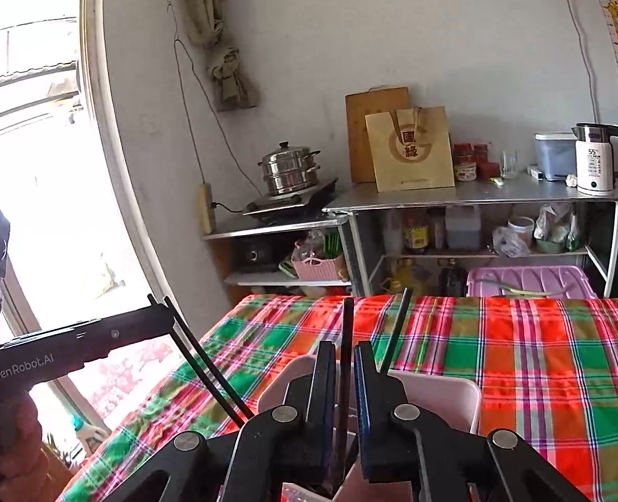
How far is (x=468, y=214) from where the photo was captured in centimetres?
122.6

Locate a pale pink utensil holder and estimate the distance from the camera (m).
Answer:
[447, 398], 0.182 m

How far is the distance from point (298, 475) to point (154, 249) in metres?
1.373

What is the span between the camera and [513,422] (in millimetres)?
243

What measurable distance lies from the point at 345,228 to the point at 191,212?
28.90 inches

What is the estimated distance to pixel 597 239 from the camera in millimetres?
913

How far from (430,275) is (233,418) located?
4.714ft

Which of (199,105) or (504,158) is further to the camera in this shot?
(199,105)

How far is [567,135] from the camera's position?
826mm

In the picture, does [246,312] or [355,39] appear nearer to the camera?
[246,312]

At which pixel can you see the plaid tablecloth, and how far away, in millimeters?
(560,364), 282 millimeters

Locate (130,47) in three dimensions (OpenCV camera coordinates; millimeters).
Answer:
(-824, -916, 1025)

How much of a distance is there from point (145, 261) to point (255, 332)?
3.253ft

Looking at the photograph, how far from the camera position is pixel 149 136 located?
1.194m

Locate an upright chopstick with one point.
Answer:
(347, 339)

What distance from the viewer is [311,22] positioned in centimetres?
130.1

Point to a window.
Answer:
(36, 133)

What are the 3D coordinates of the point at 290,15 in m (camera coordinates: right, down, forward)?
(-0.134, -1.236, 1.319)

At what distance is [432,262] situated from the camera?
143.9 cm

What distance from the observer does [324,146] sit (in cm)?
155.0

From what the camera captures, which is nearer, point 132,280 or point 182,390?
point 182,390
